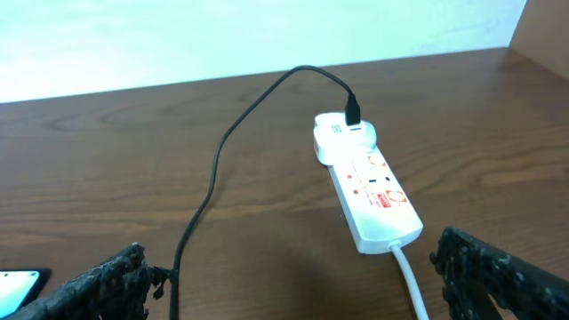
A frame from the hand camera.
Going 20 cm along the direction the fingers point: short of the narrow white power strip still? nope
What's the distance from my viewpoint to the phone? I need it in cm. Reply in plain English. 26.3 cm.
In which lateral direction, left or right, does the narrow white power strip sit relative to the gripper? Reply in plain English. Right, that's it.
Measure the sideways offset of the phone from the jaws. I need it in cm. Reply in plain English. Something like 23.9 cm left.
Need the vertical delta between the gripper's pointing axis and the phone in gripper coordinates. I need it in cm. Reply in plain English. About 14.2 cm down.
